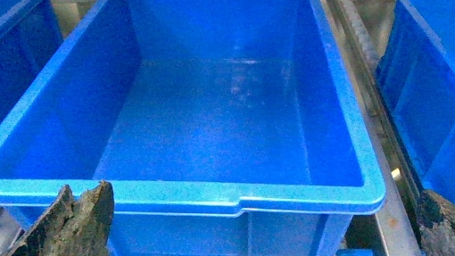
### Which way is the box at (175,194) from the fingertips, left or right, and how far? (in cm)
Left: 5.6cm.

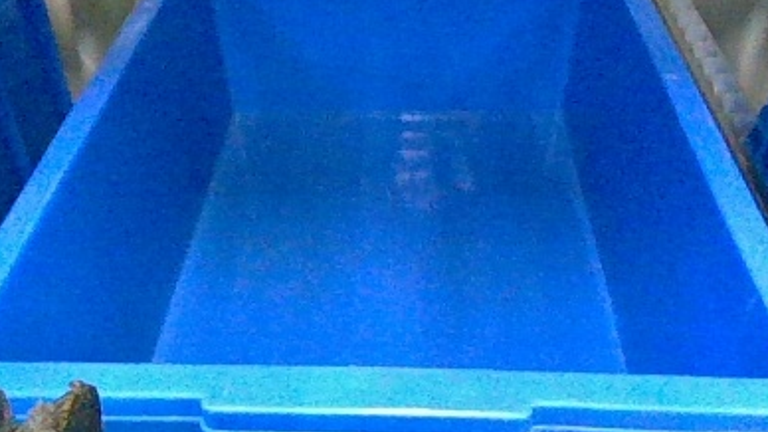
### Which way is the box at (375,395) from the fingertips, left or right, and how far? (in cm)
Left: 0.8cm.

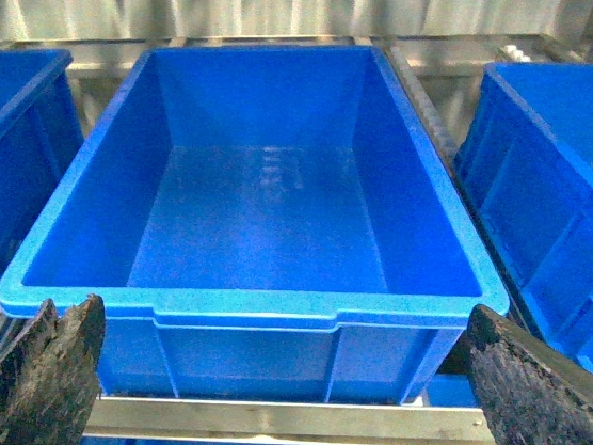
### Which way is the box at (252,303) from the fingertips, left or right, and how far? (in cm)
Left: 0.8cm.

